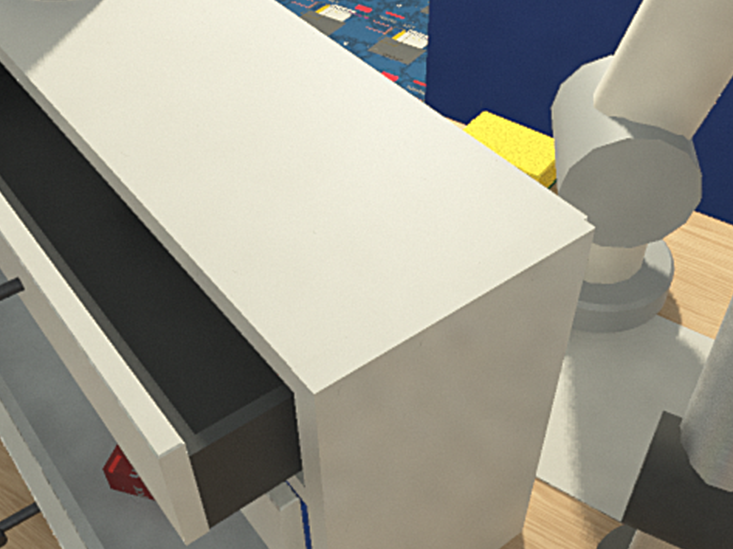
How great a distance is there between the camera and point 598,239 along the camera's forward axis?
2.204 feet

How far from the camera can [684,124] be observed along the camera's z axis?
0.614 meters

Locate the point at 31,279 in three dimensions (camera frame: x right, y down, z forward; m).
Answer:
(-0.160, 0.003, 0.409)

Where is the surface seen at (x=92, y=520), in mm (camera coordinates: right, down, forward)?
(-191, 171, 592)

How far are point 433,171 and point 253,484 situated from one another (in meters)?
0.178

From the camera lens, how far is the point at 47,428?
25.50 inches

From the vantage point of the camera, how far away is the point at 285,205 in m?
0.416

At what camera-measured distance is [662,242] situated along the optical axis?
765 mm

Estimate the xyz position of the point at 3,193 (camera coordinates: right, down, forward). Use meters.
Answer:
(-0.200, -0.045, 0.474)

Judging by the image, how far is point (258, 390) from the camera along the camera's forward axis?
17.50 inches

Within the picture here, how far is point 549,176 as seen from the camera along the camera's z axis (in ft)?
2.820

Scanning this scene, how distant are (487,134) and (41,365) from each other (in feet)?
1.604

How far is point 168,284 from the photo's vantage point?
1.646 ft

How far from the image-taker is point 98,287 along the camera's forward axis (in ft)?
1.641
